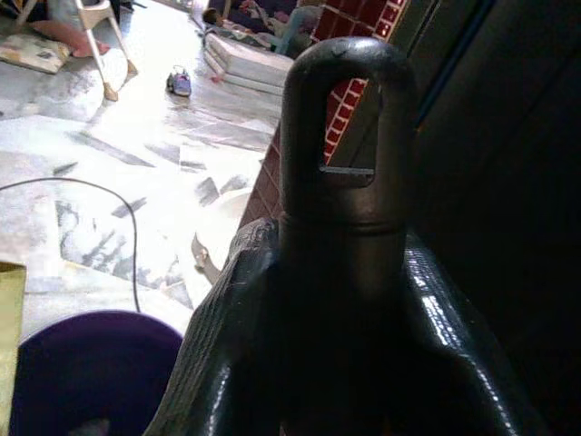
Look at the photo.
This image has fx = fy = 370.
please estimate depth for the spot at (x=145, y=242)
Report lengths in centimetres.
~115.2 cm
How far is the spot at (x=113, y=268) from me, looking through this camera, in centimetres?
~102.9 cm
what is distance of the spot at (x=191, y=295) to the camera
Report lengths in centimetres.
~104.7 cm
